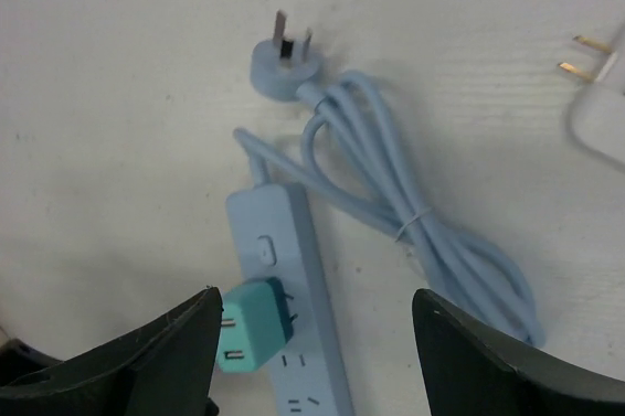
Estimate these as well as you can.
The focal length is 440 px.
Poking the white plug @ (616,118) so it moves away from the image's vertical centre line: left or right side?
left
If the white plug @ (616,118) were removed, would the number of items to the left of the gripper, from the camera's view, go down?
no
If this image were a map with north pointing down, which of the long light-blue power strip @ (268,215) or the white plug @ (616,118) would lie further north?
the long light-blue power strip
